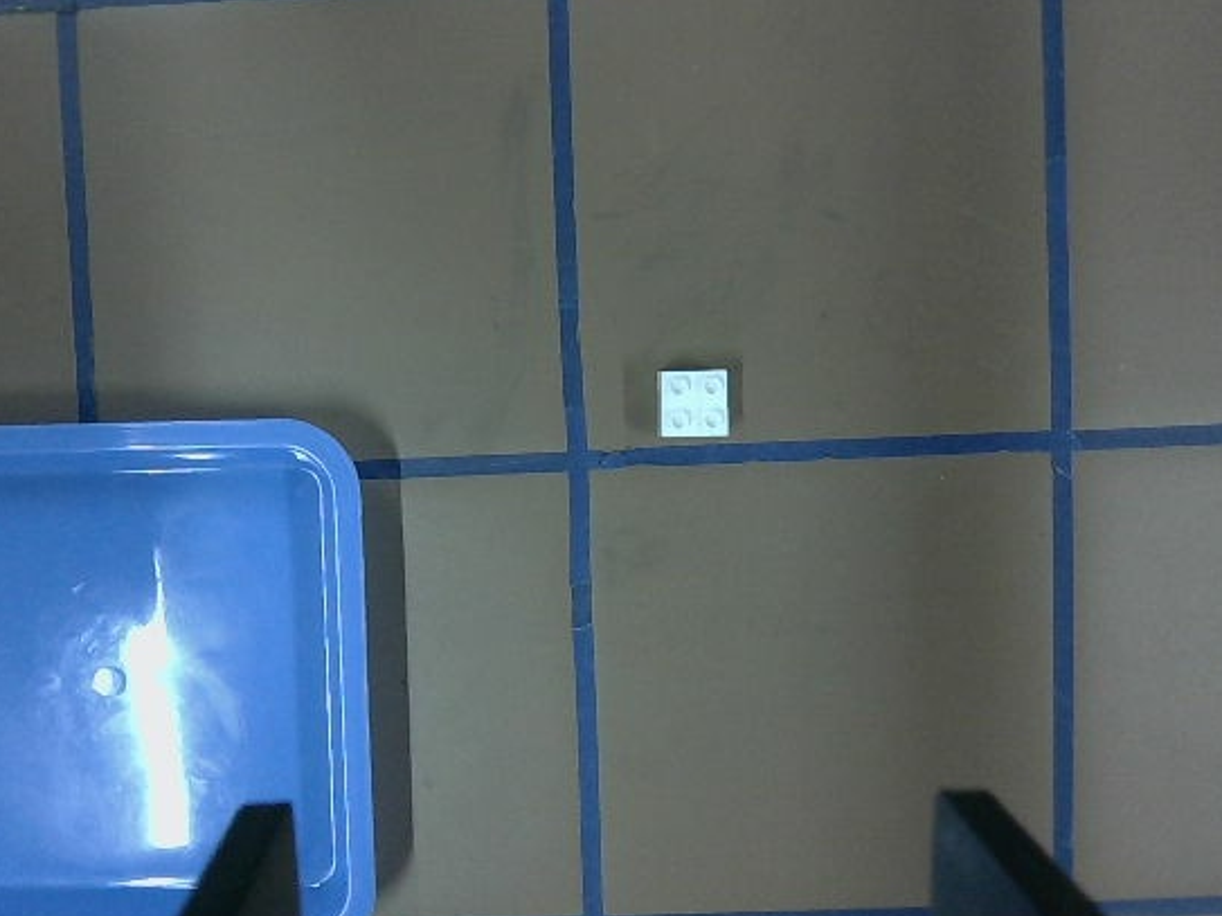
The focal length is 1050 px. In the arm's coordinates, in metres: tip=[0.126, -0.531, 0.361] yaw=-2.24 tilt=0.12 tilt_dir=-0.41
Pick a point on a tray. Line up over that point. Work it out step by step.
Tray: pixel (77, 669)
Going straight down, the gripper lands at: (581, 561)
Offset right in the image ≈ -0.258 m
Offset up in the image ≈ -0.049 m
Image right, in the arm's axes = (cos(yaw), sin(yaw)) = (cos(-2.24), sin(-2.24)) = (-0.620, -0.784)
Image up, in the arm's axes = (-sin(yaw), cos(yaw)) = (0.784, -0.620)
Move = offset right * image right + offset up * image up = -0.258 * (-0.620, -0.784) + (-0.049) * (0.784, -0.620) = (0.122, 0.233) m
Goal = tip + move = (0.126, -0.531) + (0.122, 0.233) = (0.248, -0.298) m
Length of the move = sqrt(0.122^2 + 0.233^2) = 0.263 m
Lined up before moving (within 0.02 m)? 0.263 >= 0.02, so no
